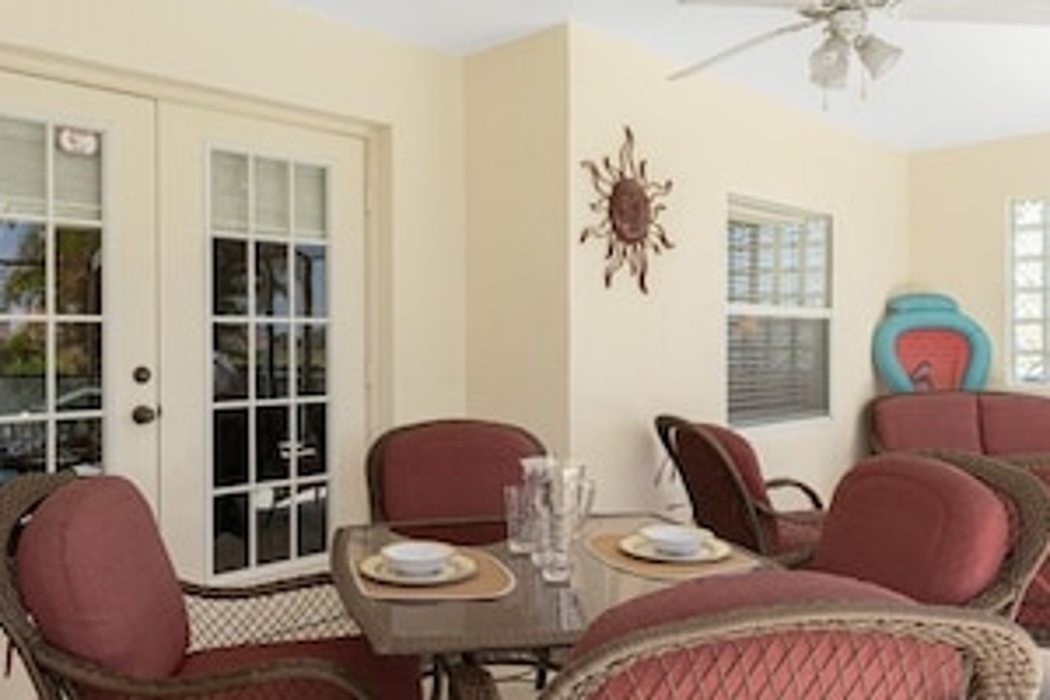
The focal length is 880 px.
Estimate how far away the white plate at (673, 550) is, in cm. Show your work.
Endpoints: (618, 549), (732, 549)
Actual size ≈ 27.4 cm
Apparent size = 732 − 618 = 114 px
Depth = focal length × actual size ÷ apparent size = 880 × 27.4 ÷ 114 = 211.5 cm
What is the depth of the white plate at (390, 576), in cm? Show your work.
Endpoints: (359, 571), (477, 571)
Actual size ≈ 26.5 cm
Apparent size = 477 − 359 = 118 px
Depth = focal length × actual size ÷ apparent size = 880 × 26.5 ÷ 118 = 197.6 cm
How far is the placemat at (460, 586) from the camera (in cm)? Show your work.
Endpoints: (356, 574), (516, 575)
Actual size ≈ 34.3 cm
Apparent size = √((516 − 356)² + (575 − 574)²) = 160 px
Depth = focal length × actual size ÷ apparent size = 880 × 34.3 ÷ 160 = 188.6 cm
